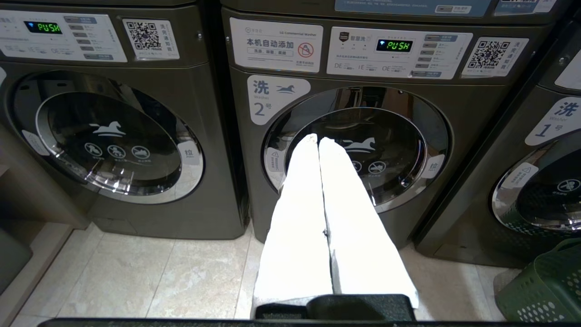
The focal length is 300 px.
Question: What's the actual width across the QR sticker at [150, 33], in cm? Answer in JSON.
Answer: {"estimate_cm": 9.6}

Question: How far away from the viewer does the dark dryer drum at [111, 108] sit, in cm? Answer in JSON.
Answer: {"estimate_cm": 80.0}

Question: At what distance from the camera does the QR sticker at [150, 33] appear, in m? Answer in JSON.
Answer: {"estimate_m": 0.627}

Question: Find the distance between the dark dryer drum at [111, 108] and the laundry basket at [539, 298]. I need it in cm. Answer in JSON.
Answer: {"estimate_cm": 141.1}

